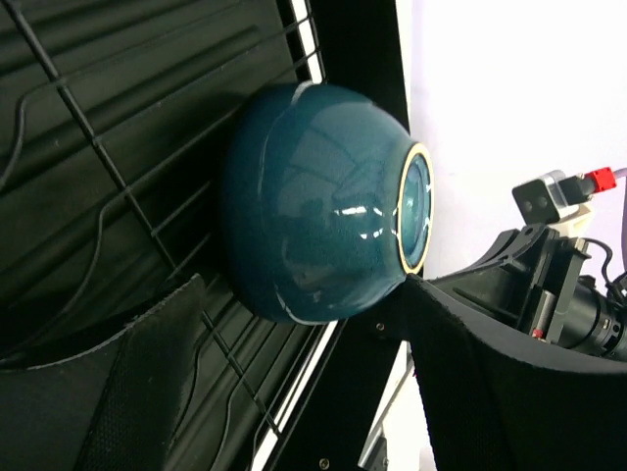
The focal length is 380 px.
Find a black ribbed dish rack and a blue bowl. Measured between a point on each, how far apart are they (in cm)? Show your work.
Black ribbed dish rack: pixel (124, 95), depth ≈ 14.5 cm
Blue bowl: pixel (327, 203), depth ≈ 15.0 cm
Offset across the image ≈ 8.8 cm
Depth offset = 15.0 − 14.5 = 0.5 cm
Total distance = √(offset across the image² + depth offset²) = √(8.8² + 0.5²) = 8.8 cm
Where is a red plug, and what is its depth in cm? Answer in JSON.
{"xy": [603, 179], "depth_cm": 31.6}
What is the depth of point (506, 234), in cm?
34.3
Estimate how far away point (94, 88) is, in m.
0.135
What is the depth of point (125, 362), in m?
0.090
